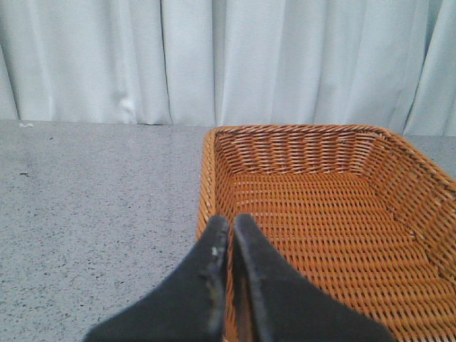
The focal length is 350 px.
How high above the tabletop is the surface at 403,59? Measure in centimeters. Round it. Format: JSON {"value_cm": 14}
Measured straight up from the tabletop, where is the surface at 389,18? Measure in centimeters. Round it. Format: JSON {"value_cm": 20}
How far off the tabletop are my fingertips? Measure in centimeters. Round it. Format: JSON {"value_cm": 15}
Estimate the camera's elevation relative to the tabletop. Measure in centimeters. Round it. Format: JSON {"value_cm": 23}
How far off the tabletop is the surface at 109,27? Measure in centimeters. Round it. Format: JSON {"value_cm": 17}
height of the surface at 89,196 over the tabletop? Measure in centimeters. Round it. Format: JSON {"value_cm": 0}
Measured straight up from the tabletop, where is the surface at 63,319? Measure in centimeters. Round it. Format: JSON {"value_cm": 0}
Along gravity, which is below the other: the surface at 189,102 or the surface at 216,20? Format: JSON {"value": "surface at 189,102"}
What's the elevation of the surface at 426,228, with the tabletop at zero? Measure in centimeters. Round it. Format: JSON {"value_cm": 3}
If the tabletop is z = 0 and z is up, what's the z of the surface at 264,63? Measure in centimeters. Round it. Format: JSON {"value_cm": 12}
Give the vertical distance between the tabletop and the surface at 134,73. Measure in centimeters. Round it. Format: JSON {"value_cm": 10}
